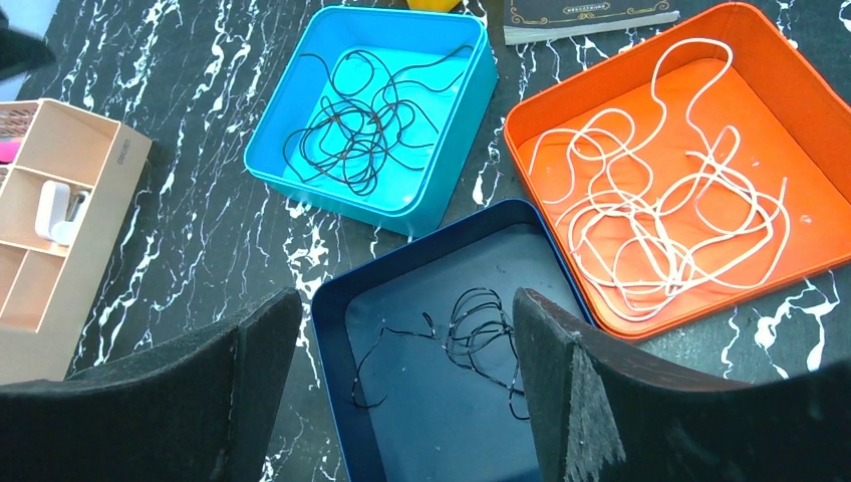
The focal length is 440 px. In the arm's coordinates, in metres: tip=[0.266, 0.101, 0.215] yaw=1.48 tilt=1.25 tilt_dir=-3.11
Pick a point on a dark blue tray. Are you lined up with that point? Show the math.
Dark blue tray: at (442, 434)
Going straight down, the gripper lands at: (503, 355)
Error right in the image ≈ -0.050 m
Error up in the image ≈ -0.056 m
Image right, in the arm's axes = (cos(yaw), sin(yaw)) = (cos(1.48), sin(1.48)) = (0.091, 0.996)
Image up, in the arm's axes = (-sin(yaw), cos(yaw)) = (-0.996, 0.091)
Move = error right × image right + error up × image up = -0.050 × (0.091, 0.996) + (-0.056) × (-0.996, 0.091) = (0.051, -0.055) m
Goal = tip + move = (0.266, 0.101) + (0.051, -0.055) = (0.317, 0.046) m
Length of the move = √(0.051² + (-0.055)²) = 0.075 m
Lined up (within 0.02 m)? 0.075 ≥ 0.02, so no
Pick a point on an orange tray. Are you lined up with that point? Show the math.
Orange tray: at (772, 97)
Going straight down, the gripper lands at: (503, 355)
Error right in the image ≈ 0.207 m
Error up in the image ≈ 0.167 m
Image right, in the arm's axes = (cos(yaw), sin(yaw)) = (cos(1.48), sin(1.48)) = (0.091, 0.996)
Image up, in the arm's axes = (-sin(yaw), cos(yaw)) = (-0.996, 0.091)
Move = error right × image right + error up × image up = 0.207 × (0.091, 0.996) + 0.167 × (-0.996, 0.091) = (-0.147, 0.221) m
Goal = tip + move = (0.266, 0.101) + (-0.147, 0.221) = (0.119, 0.322) m
Length of the move = √((-0.147)² + 0.221²) = 0.265 m
Lined up (within 0.02 m)? 0.265 ≥ 0.02, so no
